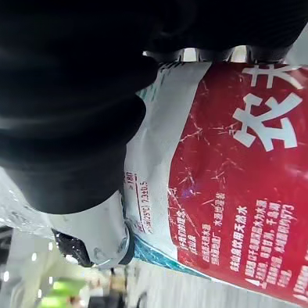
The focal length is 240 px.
The picture puts the red label at (301, 183) at a depth of 52 mm.
The distance between the lens and the spot at (34, 130) is 50 mm.
The spot at (164, 221) appears at a camera distance of 72 mm.
distance from the spot at (183, 83) to the spot at (34, 130) is roughly 43 mm
The estimated depth of the spot at (181, 131) from the camera is 67 mm.
The vector from the red label at (301, 183) to the spot at (181, 131) has a length of 33 mm.
